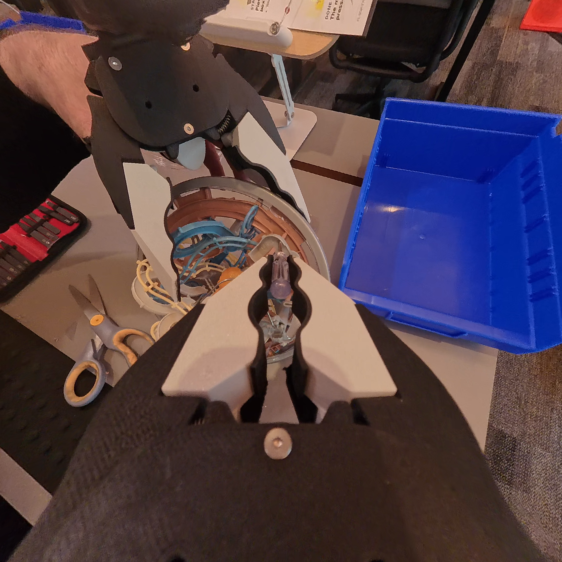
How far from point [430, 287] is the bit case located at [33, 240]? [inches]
25.1 inches
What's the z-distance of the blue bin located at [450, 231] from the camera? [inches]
13.9 inches
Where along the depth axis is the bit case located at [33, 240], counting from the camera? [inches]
15.9 inches
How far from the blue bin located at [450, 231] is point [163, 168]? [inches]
20.3 inches
